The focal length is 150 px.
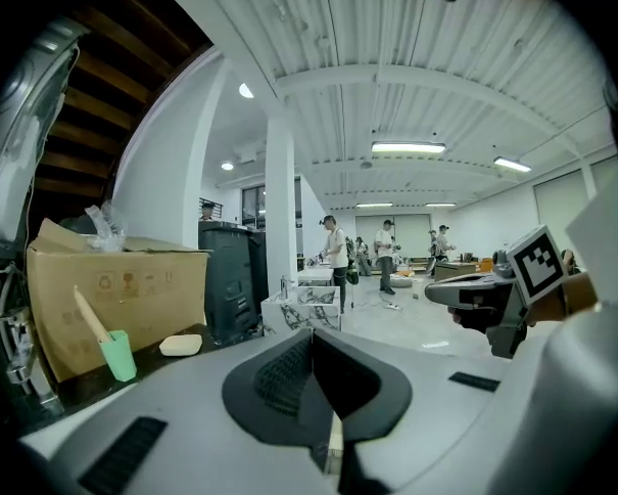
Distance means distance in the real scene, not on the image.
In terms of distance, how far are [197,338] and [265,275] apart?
1285 mm

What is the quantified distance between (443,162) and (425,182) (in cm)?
112.2

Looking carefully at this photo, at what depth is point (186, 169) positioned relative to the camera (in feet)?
2.079

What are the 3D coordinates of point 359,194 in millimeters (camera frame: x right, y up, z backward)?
(1577, 1671, -4663)

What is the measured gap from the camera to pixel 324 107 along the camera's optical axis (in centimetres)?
160.5

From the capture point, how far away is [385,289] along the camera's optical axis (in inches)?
135.02

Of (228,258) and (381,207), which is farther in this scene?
(381,207)

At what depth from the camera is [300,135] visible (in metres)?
2.057

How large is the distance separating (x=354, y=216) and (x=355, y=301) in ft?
11.338

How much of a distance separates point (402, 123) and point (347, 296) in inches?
135.20

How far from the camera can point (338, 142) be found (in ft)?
7.661

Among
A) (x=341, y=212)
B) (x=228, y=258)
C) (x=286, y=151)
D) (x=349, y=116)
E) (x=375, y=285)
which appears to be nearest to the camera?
(x=228, y=258)

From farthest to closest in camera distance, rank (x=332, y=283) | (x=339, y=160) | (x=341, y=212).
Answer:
(x=341, y=212) > (x=339, y=160) > (x=332, y=283)

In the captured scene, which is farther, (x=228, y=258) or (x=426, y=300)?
(x=426, y=300)

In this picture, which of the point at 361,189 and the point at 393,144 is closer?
the point at 393,144

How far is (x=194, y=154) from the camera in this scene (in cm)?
65.8

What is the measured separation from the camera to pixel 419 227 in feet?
15.449

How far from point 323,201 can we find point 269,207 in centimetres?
377.2

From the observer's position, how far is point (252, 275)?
1.470 m

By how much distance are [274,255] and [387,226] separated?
2.853 m

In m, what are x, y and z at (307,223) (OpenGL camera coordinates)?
(-0.042, 0.987, -6.320)

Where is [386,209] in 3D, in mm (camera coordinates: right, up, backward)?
(2701, 1348, -5025)

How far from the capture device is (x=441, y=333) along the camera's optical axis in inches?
56.67
